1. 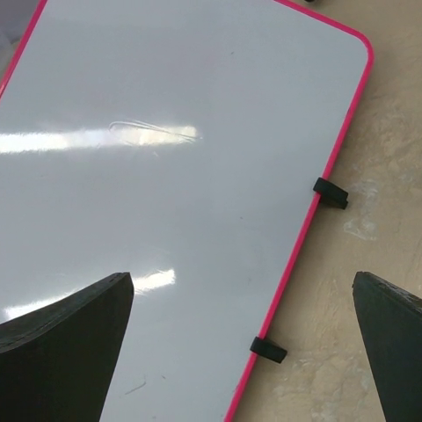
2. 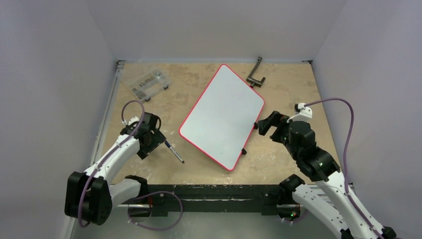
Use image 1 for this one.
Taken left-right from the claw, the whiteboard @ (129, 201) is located 9.8 centimeters left.
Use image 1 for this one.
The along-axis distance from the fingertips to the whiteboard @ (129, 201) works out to 15.4 centimeters.
